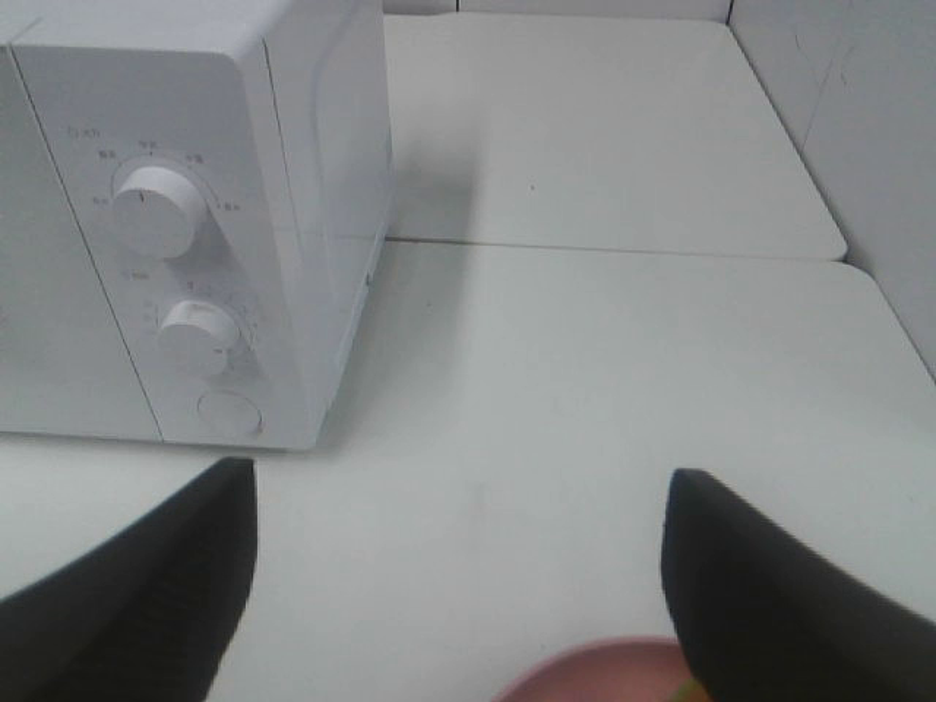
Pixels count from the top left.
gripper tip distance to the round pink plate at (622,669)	0.258 m
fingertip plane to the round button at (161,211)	0.211 m
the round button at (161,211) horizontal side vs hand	left
